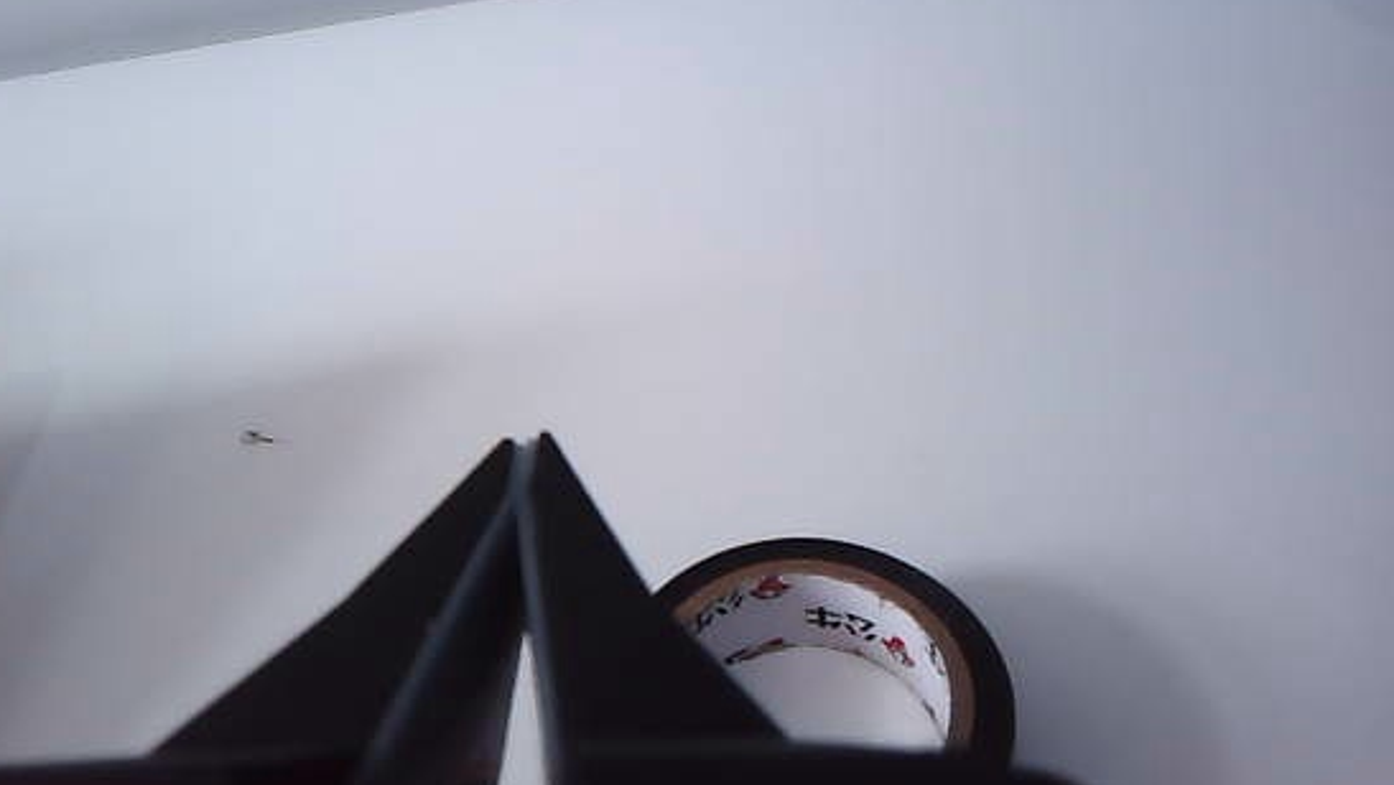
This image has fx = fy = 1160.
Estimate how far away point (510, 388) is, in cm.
28.8
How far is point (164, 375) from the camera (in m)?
0.314
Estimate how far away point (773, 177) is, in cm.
34.7
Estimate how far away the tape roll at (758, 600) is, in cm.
18.7
